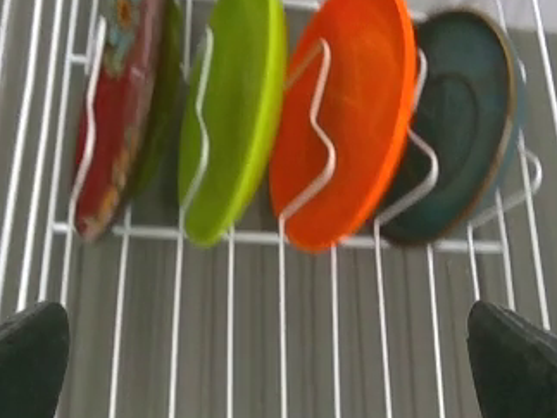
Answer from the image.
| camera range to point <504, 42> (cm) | 34 |
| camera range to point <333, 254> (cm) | 41 |
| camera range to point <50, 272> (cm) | 39 |
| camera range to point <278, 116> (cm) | 30 |
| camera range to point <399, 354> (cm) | 40 |
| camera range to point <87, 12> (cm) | 45 |
